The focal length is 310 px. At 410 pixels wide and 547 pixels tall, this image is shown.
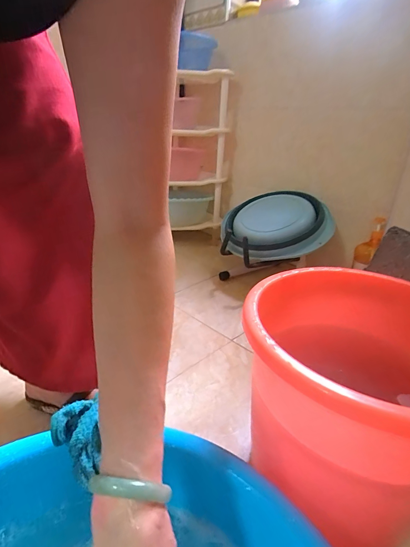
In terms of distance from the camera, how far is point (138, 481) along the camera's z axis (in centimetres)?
24.0

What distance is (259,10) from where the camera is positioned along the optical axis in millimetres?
1134

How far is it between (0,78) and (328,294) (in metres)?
0.59

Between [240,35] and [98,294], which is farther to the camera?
[240,35]

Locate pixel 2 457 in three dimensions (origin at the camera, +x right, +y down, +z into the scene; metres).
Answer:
(-0.224, 0.203, 0.343)

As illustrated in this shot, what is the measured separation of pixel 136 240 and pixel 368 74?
1.00m

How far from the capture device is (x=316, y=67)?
3.469 ft

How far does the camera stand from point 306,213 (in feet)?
3.41

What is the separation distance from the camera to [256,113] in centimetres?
122.8

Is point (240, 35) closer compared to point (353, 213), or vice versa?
point (353, 213)

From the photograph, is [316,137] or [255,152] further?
[255,152]

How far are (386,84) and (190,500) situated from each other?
1044 millimetres

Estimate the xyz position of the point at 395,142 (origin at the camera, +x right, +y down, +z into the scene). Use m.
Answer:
(0.485, -0.335, 0.792)

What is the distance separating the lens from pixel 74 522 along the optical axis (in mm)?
359

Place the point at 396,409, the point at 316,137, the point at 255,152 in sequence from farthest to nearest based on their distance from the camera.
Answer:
the point at 255,152, the point at 316,137, the point at 396,409

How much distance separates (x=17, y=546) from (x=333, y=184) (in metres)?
1.17

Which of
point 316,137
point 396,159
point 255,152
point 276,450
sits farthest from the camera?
point 255,152

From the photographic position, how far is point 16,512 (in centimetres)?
36.3

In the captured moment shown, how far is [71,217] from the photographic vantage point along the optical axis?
401 mm

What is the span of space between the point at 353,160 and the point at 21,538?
44.77 inches

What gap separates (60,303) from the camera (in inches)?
17.93

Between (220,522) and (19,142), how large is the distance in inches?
19.52

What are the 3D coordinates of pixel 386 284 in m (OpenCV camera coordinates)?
(0.293, 0.017, 0.499)
